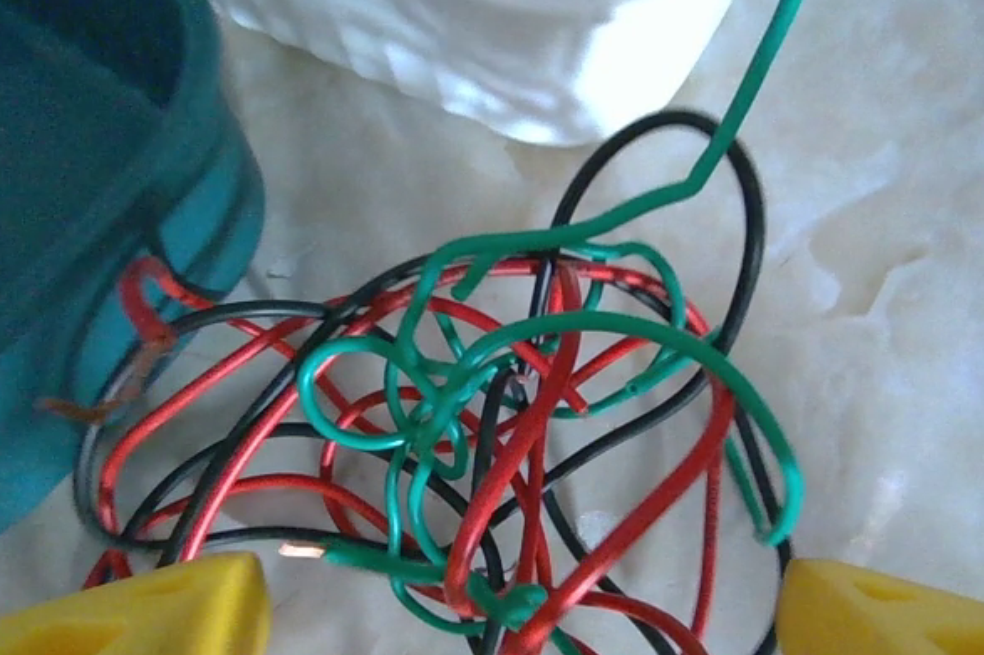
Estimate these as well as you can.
<question>Which way must you shift to be aligned with the teal bin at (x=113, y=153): left or right?
Options: right | left</question>
<answer>left</answer>
<question>For the teal bin, give the up-or-down offset from the gripper's boresight in the wrist image.
Options: down by 3.8 cm | up by 3.8 cm</question>
<answer>up by 3.8 cm</answer>
<question>How far in front of the end effector tip, along its axis, is the teal bin?
Options: 13.6 cm | 24.7 cm | 7.5 cm</question>
<answer>13.6 cm</answer>
